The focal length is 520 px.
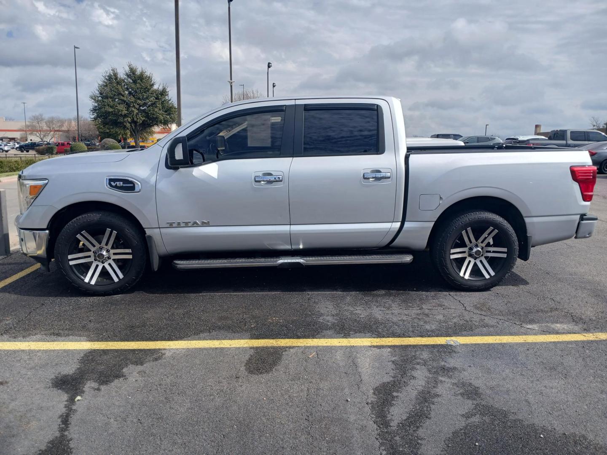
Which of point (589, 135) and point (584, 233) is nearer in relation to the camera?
point (584, 233)

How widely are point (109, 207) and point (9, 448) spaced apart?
9.50 ft

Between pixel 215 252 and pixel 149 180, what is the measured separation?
0.98 m

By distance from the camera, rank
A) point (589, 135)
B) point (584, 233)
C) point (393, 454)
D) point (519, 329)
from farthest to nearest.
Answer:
point (589, 135) → point (584, 233) → point (519, 329) → point (393, 454)

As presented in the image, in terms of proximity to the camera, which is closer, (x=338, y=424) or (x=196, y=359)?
(x=338, y=424)

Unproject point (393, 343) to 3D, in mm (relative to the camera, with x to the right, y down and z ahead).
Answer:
(745, 957, 4281)

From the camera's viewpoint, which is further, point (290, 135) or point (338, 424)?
point (290, 135)

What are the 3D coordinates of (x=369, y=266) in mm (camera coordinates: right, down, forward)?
(852, 509, 6684)

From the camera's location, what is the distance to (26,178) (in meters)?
5.25

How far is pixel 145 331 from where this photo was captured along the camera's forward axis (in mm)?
4543

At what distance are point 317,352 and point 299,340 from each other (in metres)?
0.29

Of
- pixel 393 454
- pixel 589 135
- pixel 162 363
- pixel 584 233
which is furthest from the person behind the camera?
pixel 589 135

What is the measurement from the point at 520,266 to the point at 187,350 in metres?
4.58

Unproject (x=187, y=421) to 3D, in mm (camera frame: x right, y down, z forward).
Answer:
(-697, 1170, 3119)

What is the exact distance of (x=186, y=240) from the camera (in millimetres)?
5301

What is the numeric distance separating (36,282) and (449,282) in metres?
4.69

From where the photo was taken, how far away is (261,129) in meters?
5.36

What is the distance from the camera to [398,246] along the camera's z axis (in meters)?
5.53

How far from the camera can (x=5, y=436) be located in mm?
2977

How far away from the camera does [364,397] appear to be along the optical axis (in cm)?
341

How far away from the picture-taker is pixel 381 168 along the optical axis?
206 inches

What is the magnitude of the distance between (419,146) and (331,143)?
1.27m

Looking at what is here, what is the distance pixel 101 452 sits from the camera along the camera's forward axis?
2.83m
